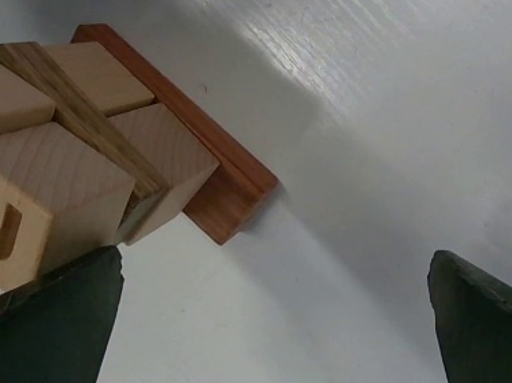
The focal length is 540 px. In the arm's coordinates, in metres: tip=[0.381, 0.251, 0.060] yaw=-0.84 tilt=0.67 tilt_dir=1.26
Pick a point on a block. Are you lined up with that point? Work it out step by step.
Block: at (37, 200)
Going straight down, the gripper lands at: (328, 208)
Offset right in the picture ≈ -0.038 m
Offset up in the picture ≈ 0.026 m
Picture right, in the arm's axes = (cos(yaw), sin(yaw)) = (cos(-0.84), sin(-0.84)) = (0.667, -0.745)
Picture up, in the arm's axes = (-sin(yaw), cos(yaw)) = (0.745, 0.667)
Move = offset right · picture right + offset up · picture up = -0.038 · (0.667, -0.745) + 0.026 · (0.745, 0.667) = (-0.006, 0.046) m
Target = tip + move = (0.381, 0.251) + (-0.006, 0.046) = (0.375, 0.297) m
Distance to move = √((-0.006)² + 0.046²) = 0.046 m
Lined up (within 0.02 m)? 0.046 ≥ 0.02, so no
